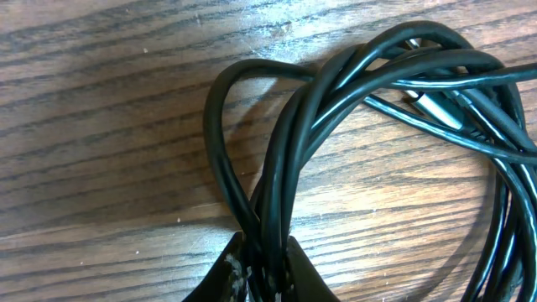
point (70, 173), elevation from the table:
0 mm
